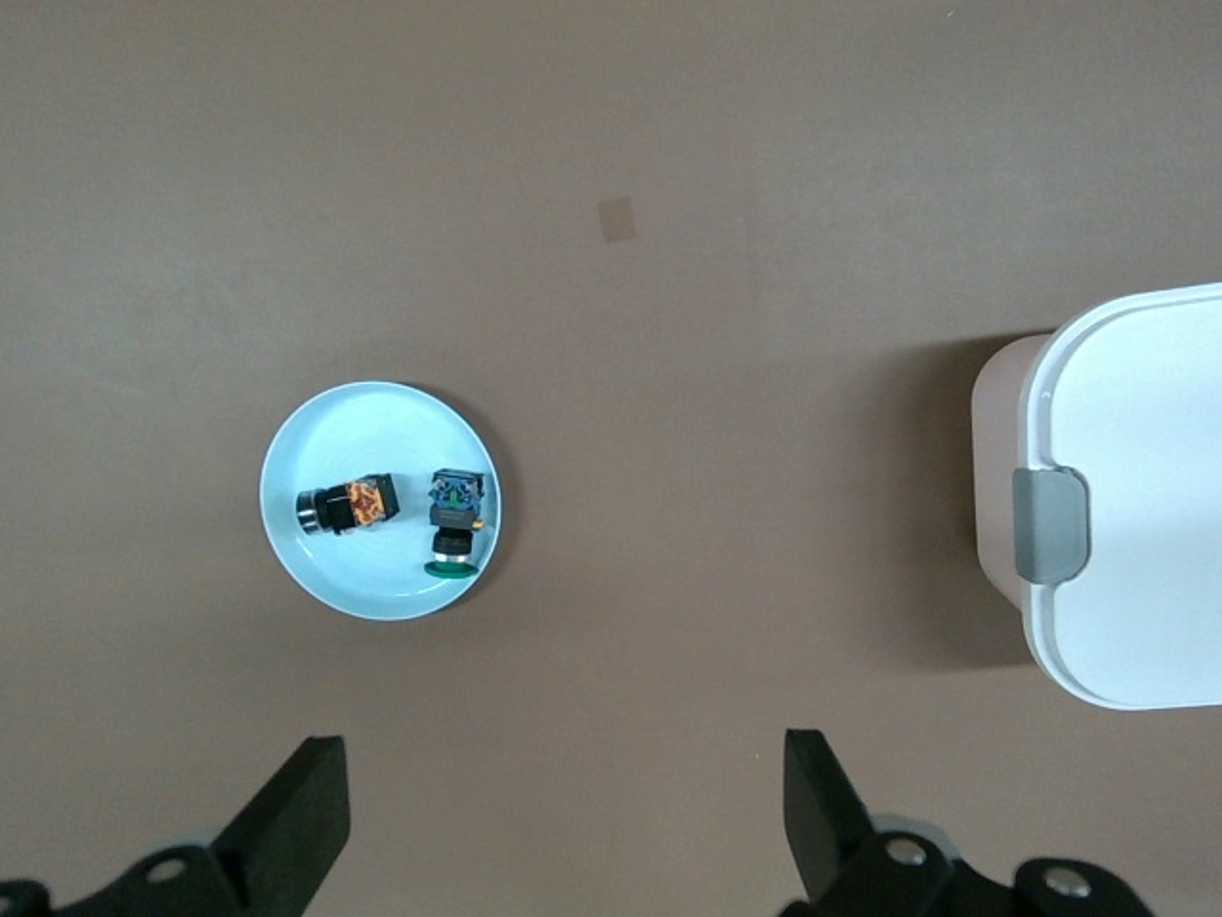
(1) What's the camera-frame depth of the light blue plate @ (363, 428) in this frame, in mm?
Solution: 562
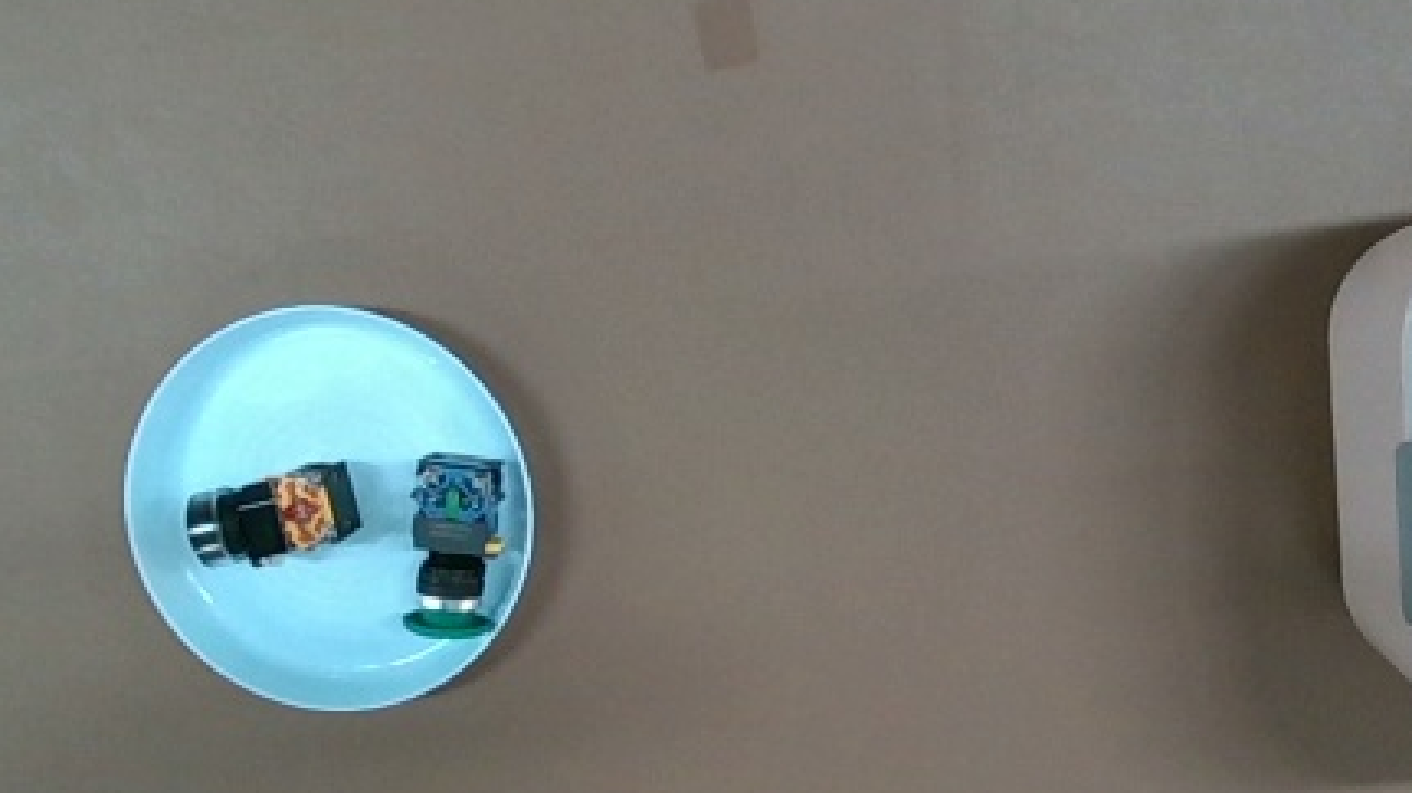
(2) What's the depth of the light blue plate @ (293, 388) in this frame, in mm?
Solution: 569
